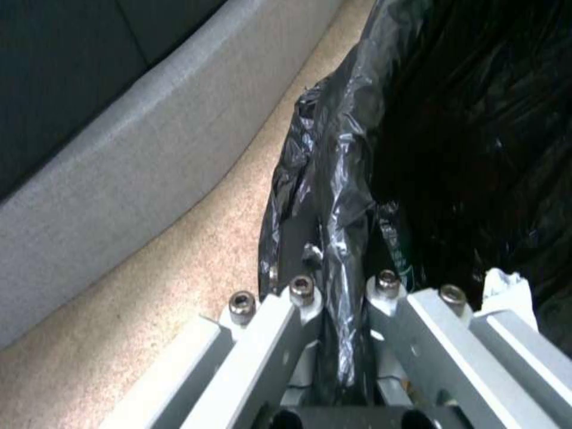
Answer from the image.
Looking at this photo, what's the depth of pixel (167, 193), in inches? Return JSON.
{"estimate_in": 18.5}
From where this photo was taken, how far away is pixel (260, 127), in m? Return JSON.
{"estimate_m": 0.583}
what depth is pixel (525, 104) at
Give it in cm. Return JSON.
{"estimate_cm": 16.4}
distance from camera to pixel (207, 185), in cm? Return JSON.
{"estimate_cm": 52.3}
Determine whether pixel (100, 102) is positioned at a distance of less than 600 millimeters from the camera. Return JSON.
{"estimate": true}
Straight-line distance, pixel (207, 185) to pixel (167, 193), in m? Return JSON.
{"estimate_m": 0.075}
